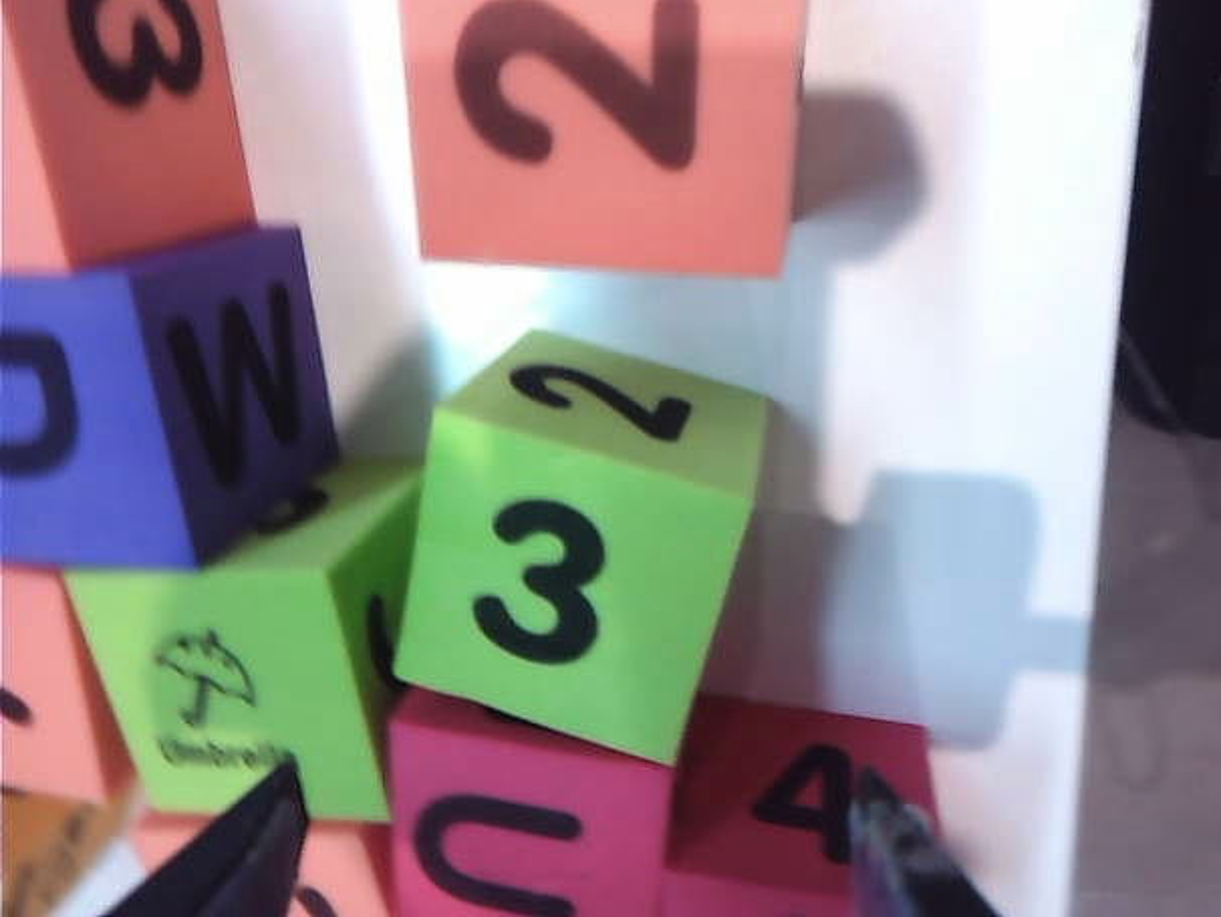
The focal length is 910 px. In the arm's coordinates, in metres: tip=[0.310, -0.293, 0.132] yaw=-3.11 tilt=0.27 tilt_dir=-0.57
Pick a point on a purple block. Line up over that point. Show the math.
Purple block: pixel (168, 408)
Where the gripper would land: (675, 578)
Offset right in the image ≈ -0.081 m
Offset up in the image ≈ 0.021 m
Image right, in the arm's axes = (cos(yaw), sin(yaw)) = (cos(-3.11), sin(-3.11)) = (-1.000, -0.032)
Image up, in the arm's axes = (-sin(yaw), cos(yaw)) = (0.032, -1.000)
Move = offset right · image right + offset up · image up = -0.081 · (-1.000, -0.032) + 0.021 · (0.032, -1.000) = (0.082, -0.018) m
New position = tip + move = (0.310, -0.293) + (0.082, -0.018) = (0.392, -0.311) m
Distance to move = √(0.082² + (-0.018)²) = 0.084 m
Lined up already (within 0.02 m)? 0.084 ≥ 0.02, so no
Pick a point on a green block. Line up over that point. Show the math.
Green block: pixel (579, 533)
Where the gripper would land: (675, 578)
Offset right in the image ≈ -0.015 m
Offset up in the image ≈ 0.005 m
Image right, in the arm's axes = (cos(yaw), sin(yaw)) = (cos(-3.11), sin(-3.11)) = (-1.000, -0.032)
Image up, in the arm's axes = (-sin(yaw), cos(yaw)) = (0.032, -1.000)
Move = offset right · image right + offset up · image up = -0.015 · (-1.000, -0.032) + 0.005 · (0.032, -1.000) = (0.015, -0.005) m
New position = tip + move = (0.310, -0.293) + (0.015, -0.005) = (0.325, -0.298) m
Distance to move = √(0.015² + (-0.005)²) = 0.016 m
Lined up already (within 0.02 m)? 0.016 < 0.02, so yes
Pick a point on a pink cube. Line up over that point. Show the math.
Pink cube: pixel (520, 817)
Where the gripper would land: (675, 578)
Offset right in the image ≈ -0.026 m
Offset up in the image ≈ -0.051 m
Image right, in the arm's axes = (cos(yaw), sin(yaw)) = (cos(-3.11), sin(-3.11)) = (-1.000, -0.032)
Image up, in the arm's axes = (-sin(yaw), cos(yaw)) = (0.032, -1.000)
Move = offset right · image right + offset up · image up = -0.026 · (-1.000, -0.032) + (-0.051) · (0.032, -1.000) = (0.024, 0.052) m
New position = tip + move = (0.310, -0.293) + (0.024, 0.052) = (0.334, -0.241) m
Distance to move = √(0.024² + 0.052²) = 0.057 m
Lined up already (within 0.02 m)? 0.057 ≥ 0.02, so no
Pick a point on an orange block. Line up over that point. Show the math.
Orange block: pixel (601, 99)
Where the gripper would land: (675, 578)
Offset right in the image ≈ -0.011 m
Offset up in the image ≈ 0.068 m
Image right, in the arm's axes = (cos(yaw), sin(yaw)) = (cos(-3.11), sin(-3.11)) = (-1.000, -0.032)
Image up, in the arm's axes = (-sin(yaw), cos(yaw)) = (0.032, -1.000)
Move = offset right · image right + offset up · image up = -0.011 · (-1.000, -0.032) + 0.068 · (0.032, -1.000) = (0.013, -0.068) m
New position = tip + move = (0.310, -0.293) + (0.013, -0.068) = (0.323, -0.361) m
Distance to move = √(0.013² + (-0.068)²) = 0.069 m
Lined up already (within 0.02 m)? 0.069 ≥ 0.02, so no
